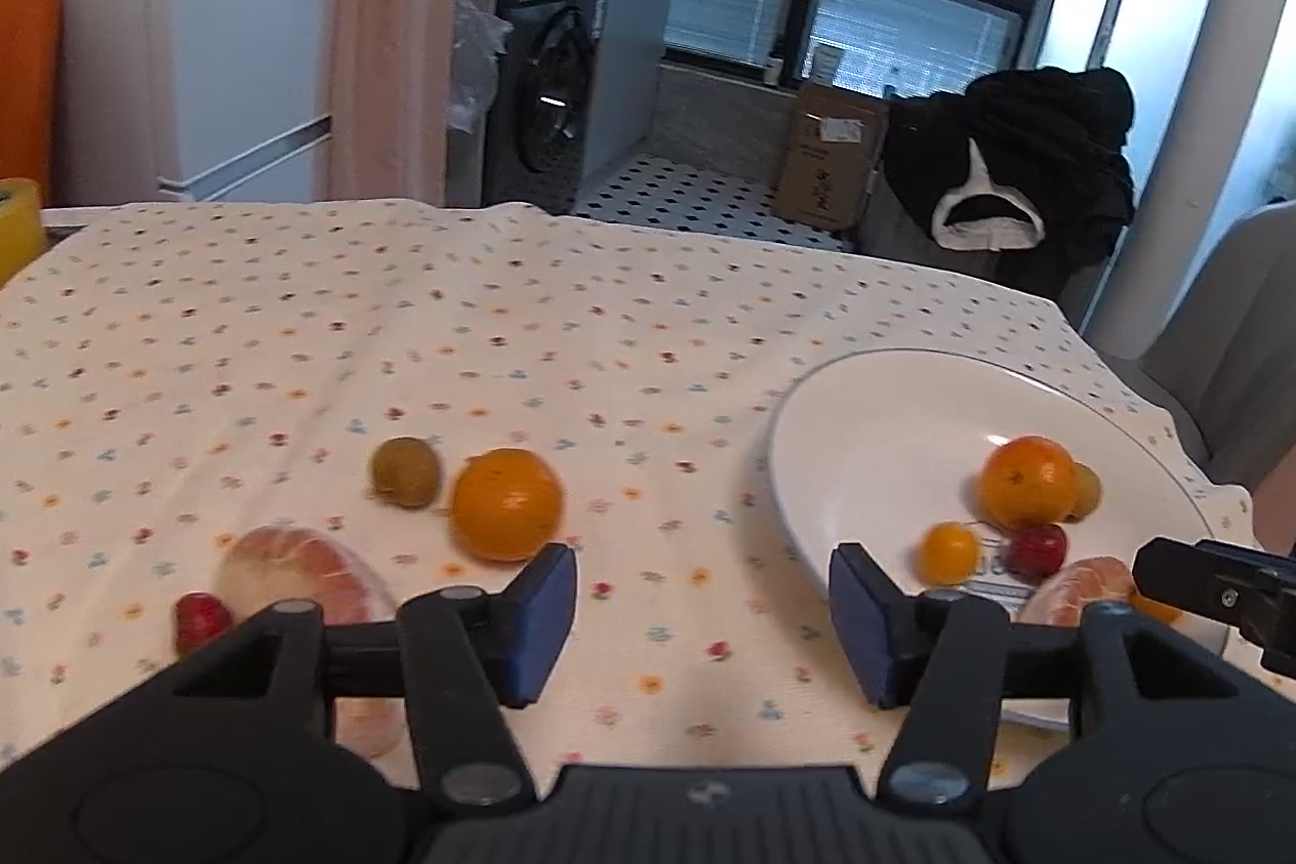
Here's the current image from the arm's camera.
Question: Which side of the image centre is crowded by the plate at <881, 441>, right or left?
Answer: right

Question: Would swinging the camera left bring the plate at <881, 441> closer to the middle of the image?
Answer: no

